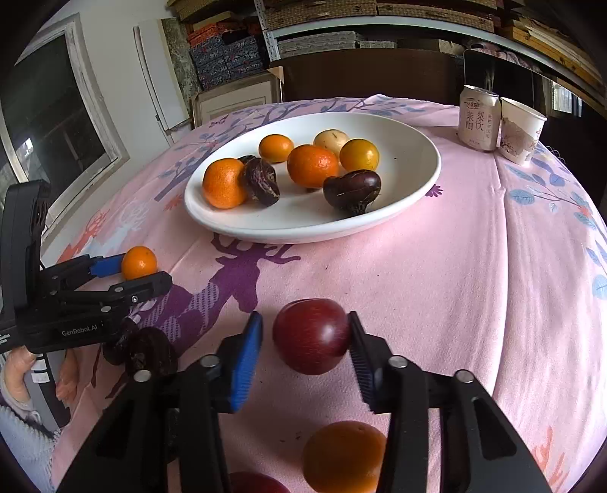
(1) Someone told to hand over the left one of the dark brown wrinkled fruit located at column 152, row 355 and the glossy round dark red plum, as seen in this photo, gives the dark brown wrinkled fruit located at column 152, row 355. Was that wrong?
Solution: no
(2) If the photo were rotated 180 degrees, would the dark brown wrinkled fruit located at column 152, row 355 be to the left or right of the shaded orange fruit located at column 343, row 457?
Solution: right
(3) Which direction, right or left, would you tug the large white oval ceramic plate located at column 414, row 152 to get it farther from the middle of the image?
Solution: right
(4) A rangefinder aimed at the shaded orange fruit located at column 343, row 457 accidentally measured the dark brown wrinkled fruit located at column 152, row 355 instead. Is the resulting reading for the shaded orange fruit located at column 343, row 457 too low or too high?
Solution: too high
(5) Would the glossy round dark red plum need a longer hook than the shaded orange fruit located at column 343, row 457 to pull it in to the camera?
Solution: yes
